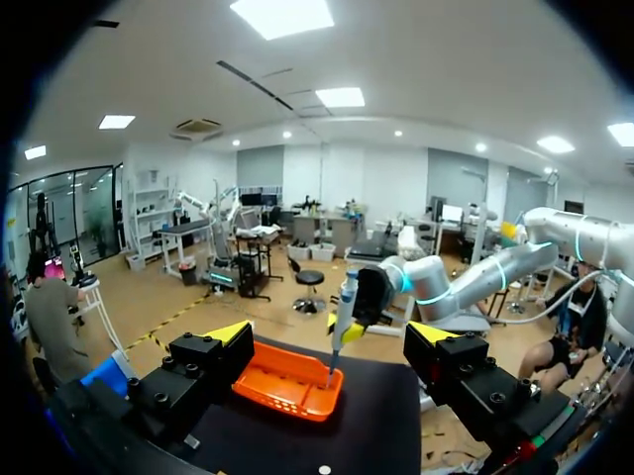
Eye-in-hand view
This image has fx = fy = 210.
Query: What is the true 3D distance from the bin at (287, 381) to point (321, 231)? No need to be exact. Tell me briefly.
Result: roughly 3.6 metres
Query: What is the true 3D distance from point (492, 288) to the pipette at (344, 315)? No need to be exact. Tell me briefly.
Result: roughly 0.4 metres
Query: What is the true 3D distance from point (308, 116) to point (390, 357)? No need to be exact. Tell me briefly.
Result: roughly 3.7 metres
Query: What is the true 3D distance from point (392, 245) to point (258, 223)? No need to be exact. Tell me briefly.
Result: roughly 1.7 metres
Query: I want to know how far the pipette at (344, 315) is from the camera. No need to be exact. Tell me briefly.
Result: Estimated at 0.3 metres.
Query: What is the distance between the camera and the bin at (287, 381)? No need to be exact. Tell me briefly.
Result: Its depth is about 0.5 metres.
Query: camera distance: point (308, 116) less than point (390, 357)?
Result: nope
